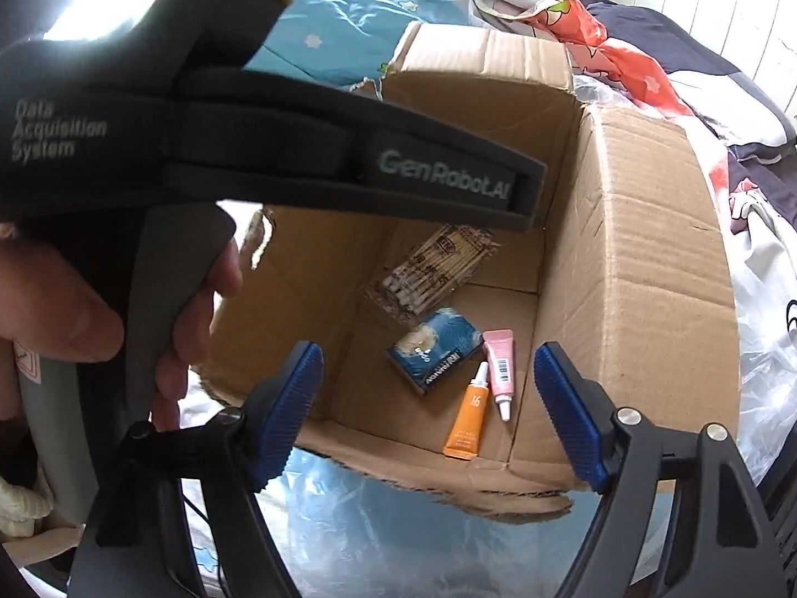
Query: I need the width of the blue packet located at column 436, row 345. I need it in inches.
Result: 1.7 in
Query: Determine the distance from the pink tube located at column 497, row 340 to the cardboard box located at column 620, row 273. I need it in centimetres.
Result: 15.4 cm
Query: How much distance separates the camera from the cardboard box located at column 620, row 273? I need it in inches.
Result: 5.1 in
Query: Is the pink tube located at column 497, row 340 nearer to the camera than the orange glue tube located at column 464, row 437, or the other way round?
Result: The orange glue tube
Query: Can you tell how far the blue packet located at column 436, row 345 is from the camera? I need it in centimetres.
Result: 25.1 cm
